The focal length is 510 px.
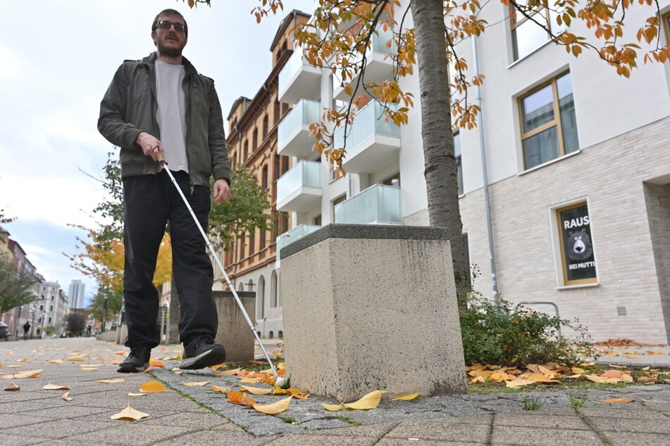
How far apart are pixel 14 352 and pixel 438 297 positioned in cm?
1027

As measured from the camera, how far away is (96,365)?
4742 mm

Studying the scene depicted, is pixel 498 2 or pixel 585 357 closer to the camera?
pixel 585 357

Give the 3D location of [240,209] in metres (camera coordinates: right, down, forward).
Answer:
(-2.81, -0.41, 15.05)

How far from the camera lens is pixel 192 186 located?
3.45 m

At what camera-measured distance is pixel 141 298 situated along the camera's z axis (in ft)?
11.6

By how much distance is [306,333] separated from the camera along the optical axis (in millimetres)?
2555

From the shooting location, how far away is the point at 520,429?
5.27ft

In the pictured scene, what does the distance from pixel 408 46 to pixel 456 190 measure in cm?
281

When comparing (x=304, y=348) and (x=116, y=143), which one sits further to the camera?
(x=116, y=143)

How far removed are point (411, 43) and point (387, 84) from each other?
38.4 inches

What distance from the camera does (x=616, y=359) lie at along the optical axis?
523 cm

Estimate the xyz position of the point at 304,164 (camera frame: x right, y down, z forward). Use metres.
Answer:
(-1.23, -2.39, 20.50)

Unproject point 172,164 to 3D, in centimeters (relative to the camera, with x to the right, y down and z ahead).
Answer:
(-112, -40, 346)

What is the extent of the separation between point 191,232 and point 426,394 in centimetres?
185

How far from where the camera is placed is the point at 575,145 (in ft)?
35.7

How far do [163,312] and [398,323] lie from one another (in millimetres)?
17260

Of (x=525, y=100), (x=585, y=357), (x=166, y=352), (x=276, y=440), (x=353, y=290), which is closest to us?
(x=276, y=440)

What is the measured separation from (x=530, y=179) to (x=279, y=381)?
33.7 feet

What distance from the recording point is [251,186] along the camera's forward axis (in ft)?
52.3

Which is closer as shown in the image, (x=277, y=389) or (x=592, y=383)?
(x=277, y=389)

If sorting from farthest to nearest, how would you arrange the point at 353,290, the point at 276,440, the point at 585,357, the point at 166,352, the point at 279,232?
the point at 279,232 > the point at 166,352 > the point at 585,357 > the point at 353,290 > the point at 276,440

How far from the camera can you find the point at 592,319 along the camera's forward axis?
32.4ft
